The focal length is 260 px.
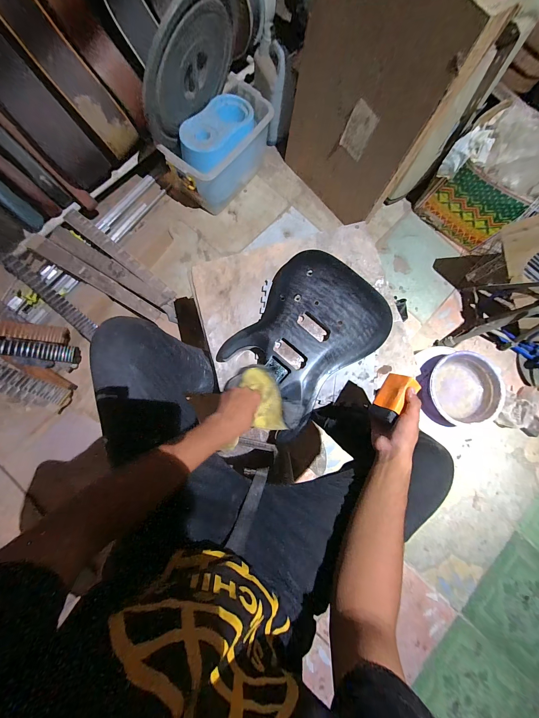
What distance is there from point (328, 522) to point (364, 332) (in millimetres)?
404

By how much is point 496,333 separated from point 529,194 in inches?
19.87

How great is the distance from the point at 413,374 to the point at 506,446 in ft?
2.553

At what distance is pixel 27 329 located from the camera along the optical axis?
861mm

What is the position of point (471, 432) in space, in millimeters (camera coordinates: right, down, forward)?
(829, 301, 1069)

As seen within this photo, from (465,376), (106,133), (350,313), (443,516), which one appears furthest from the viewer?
(443,516)

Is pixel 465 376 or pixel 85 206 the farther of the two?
pixel 85 206

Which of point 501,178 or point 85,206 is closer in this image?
point 501,178

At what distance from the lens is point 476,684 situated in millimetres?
922

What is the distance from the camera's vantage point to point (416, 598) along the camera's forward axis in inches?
38.44

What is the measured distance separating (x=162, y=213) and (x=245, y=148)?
0.428 metres

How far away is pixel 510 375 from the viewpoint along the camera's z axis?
1097mm

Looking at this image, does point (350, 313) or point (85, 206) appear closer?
point (350, 313)

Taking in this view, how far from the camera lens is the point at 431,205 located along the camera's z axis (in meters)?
1.119

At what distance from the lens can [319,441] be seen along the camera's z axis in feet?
3.377

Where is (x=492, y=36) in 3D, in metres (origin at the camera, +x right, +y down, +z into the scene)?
(0.478, -0.692, 0.558)

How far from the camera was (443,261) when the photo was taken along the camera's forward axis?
3.885 feet

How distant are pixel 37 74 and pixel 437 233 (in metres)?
1.505

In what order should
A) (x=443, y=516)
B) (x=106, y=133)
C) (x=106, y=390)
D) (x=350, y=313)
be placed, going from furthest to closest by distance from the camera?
(x=443, y=516), (x=106, y=133), (x=350, y=313), (x=106, y=390)

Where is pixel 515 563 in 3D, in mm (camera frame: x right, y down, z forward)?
(968, 808, 1025)

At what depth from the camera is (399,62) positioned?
68.6 centimetres

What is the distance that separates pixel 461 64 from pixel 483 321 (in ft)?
2.719

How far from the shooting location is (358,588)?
0.352 m
